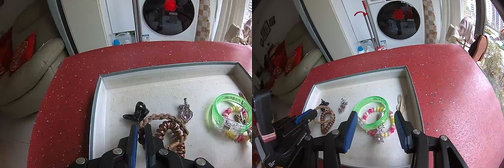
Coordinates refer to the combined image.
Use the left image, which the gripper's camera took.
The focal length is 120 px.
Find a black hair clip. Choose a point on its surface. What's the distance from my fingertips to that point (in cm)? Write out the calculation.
Where the fingertips would meet: at (141, 128), depth ~ 13.1 cm
Black hair clip: at (138, 112), depth ~ 16.1 cm
Ahead = object depth - fingertip depth = 16.1 - 13.1 = 3.0 cm
Right of the fingertips ~ -0.4 cm
Down from the fingertips ~ -1.4 cm
Straight-line distance = sqrt(ahead**2 + right**2 + down**2) = sqrt(3.0**2 + (-0.4)**2 + (-1.4)**2) = 3.3 cm
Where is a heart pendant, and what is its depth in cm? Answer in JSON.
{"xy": [186, 111], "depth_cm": 16.7}
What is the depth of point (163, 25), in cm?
99.2
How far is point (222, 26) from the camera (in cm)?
82.3
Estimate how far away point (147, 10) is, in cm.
86.2
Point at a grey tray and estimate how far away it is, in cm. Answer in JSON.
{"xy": [98, 104], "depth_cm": 17.0}
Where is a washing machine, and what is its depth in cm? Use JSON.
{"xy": [168, 7], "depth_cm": 83.9}
